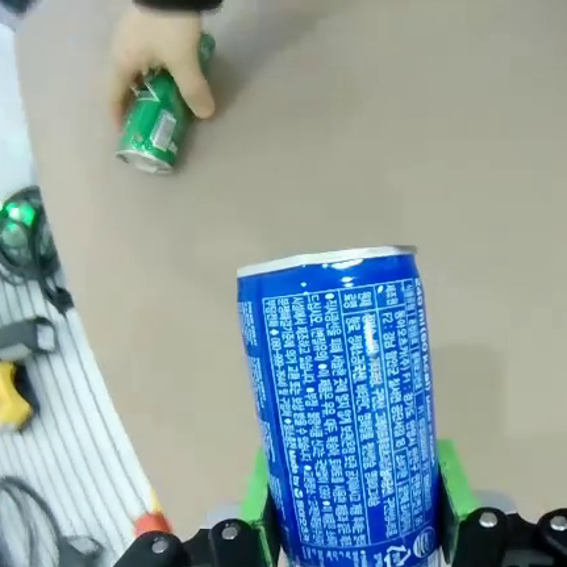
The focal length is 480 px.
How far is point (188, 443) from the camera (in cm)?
35.5
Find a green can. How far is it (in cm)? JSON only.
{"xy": [157, 121], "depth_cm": 34.0}
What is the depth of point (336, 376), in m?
0.104
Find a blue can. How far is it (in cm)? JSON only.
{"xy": [347, 413], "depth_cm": 10.4}
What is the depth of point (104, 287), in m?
0.411
